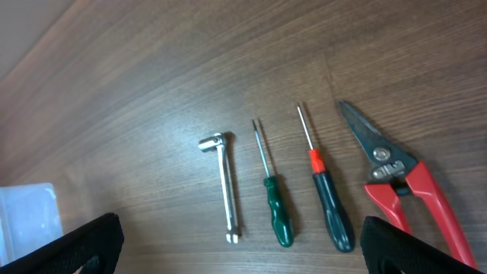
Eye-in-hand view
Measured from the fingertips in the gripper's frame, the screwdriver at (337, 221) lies 8.7 cm right, 9.2 cm down and 10.0 cm forward.
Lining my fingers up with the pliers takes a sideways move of 13.3 cm right.
